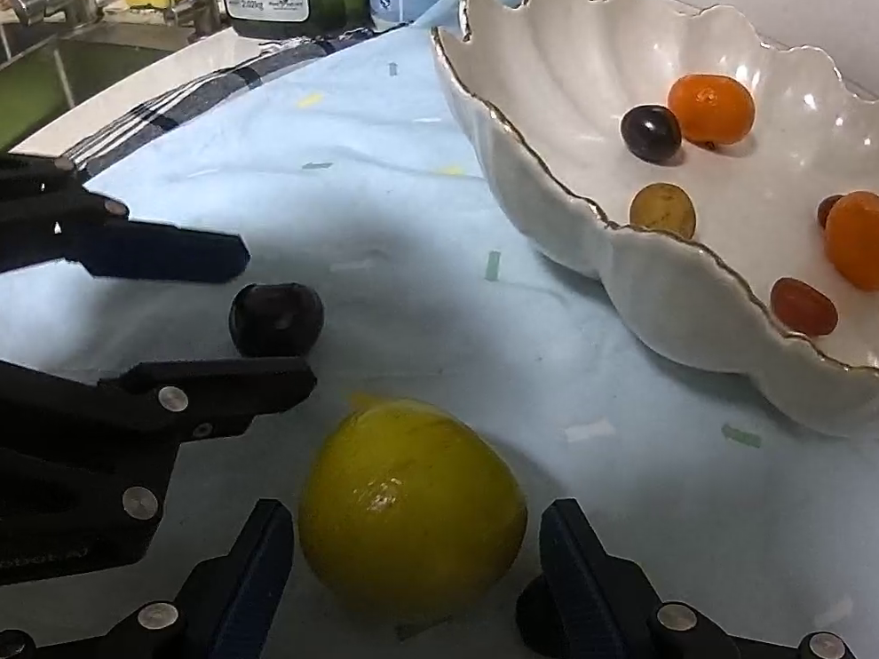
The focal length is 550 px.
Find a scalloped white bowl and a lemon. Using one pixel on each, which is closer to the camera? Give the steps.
Scalloped white bowl: pixel (543, 76), depth ≈ 23.1 cm
Lemon: pixel (410, 513), depth ≈ 9.5 cm
Comparison: 9.5 < 23.1
Closer to the camera: lemon
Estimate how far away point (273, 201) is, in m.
0.208
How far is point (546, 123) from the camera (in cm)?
22.4
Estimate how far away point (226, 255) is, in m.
0.164
